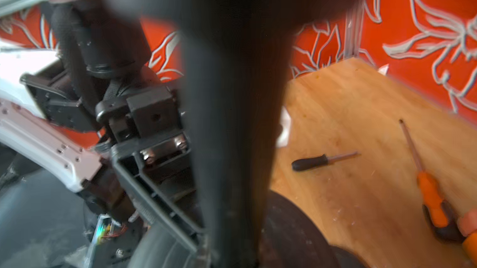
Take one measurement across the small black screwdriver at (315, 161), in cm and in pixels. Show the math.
True size ≈ 14.7 cm
Endpoints: (291, 167), (358, 152)
Size in the image = √((358 − 291)² + (167 − 152)²) = 69 px
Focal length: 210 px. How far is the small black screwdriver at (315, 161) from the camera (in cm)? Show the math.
Depth = focal length × true size / size in the image = 210 × 14.7 / 69 = 44.7 cm
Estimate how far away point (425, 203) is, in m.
0.341
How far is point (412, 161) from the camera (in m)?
0.418
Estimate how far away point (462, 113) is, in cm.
48.0
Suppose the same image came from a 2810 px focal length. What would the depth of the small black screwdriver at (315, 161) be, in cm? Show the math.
Depth = focal length × true size / size in the image = 2810 × 14.7 / 69 = 598.7 cm
